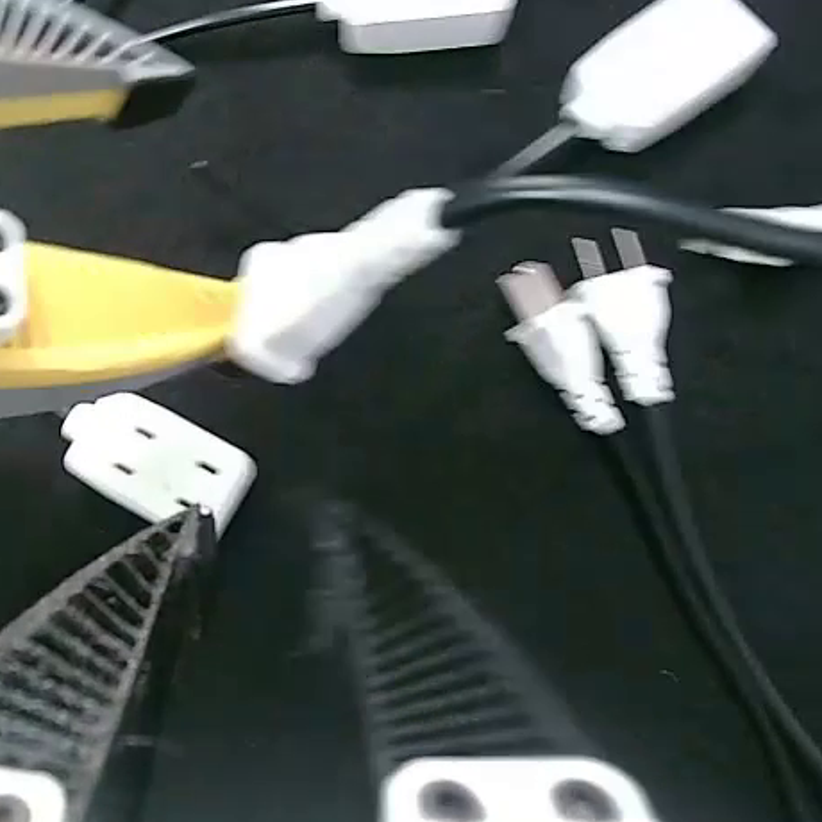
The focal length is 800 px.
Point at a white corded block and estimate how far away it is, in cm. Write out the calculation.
Pixel: (147, 458)
Edge pixels: (68, 414), (236, 508)
Span in pixels = √((236 - 68)² + (508 - 414)²) = 193 px
Real span ≈ 5.8 cm
Depth = focal length × real span / span in pixels = 800 × 5.8 / 193 = 24.0 cm
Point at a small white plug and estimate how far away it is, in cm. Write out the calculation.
Pixel: (628, 301)
Edge pixels: (620, 229), (623, 390)
Span in pixels = √((623 - 620)² + (390 - 229)²) = 161 px
Real span ≈ 5.0 cm
Depth = focal length × real span / span in pixels = 800 × 5.0 / 161 = 24.8 cm
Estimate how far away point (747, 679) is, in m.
0.223
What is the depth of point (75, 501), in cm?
24.4
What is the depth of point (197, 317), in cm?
13.6
